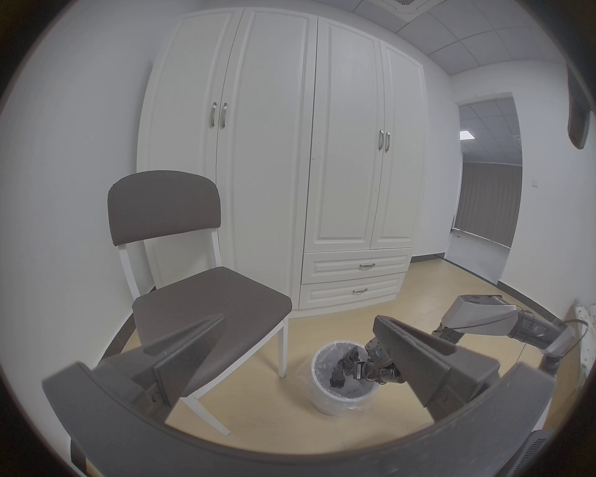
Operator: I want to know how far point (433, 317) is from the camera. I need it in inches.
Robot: Roughly 34.6 inches
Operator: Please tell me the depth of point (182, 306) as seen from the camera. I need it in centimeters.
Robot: Roughly 36.2 centimeters
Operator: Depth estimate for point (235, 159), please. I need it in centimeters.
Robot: Roughly 60.1 centimeters
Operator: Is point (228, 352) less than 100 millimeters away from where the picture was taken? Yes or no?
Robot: No
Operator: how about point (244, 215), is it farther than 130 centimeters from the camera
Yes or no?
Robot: No
